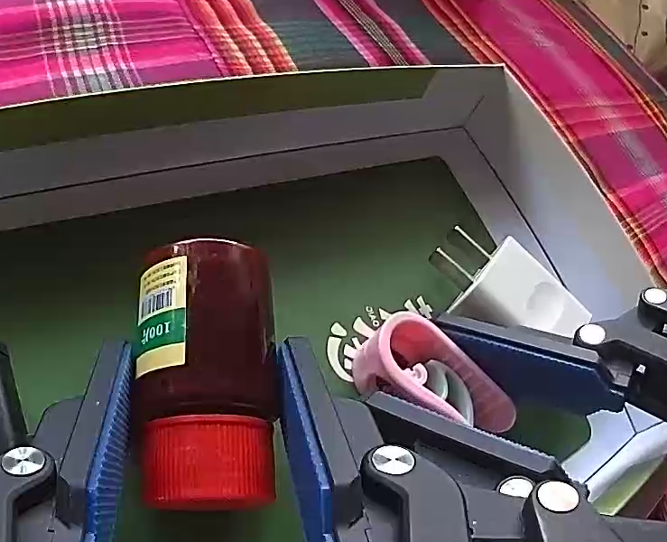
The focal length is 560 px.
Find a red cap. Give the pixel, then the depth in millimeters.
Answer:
(208, 464), 100 millimeters

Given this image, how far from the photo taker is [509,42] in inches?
11.92

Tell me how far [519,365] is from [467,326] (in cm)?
1.8

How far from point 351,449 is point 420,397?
0.166 feet

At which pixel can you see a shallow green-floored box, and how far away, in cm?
[111,139], 13.9 cm

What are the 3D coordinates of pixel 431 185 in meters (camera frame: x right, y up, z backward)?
(0.037, 0.030, -0.202)

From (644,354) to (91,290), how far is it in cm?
14.6

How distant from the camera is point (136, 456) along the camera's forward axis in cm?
11.5

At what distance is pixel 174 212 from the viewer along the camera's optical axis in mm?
157

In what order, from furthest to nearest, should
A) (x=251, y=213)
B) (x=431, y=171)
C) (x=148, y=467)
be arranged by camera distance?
1. (x=431, y=171)
2. (x=251, y=213)
3. (x=148, y=467)

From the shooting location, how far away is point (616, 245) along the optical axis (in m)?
0.18

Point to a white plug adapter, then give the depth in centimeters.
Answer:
(517, 284), 16.4 centimeters

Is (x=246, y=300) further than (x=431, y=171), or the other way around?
(x=431, y=171)

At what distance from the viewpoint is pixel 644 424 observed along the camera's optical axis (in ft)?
0.60

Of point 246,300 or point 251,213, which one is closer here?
point 246,300

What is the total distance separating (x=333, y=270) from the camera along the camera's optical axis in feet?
0.55

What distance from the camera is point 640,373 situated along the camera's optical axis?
12.9 centimetres

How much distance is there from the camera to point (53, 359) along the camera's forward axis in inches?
4.84

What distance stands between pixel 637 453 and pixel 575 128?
0.17 m

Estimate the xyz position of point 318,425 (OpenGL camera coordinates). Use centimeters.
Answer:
(-0.2, -2.7, -9.3)
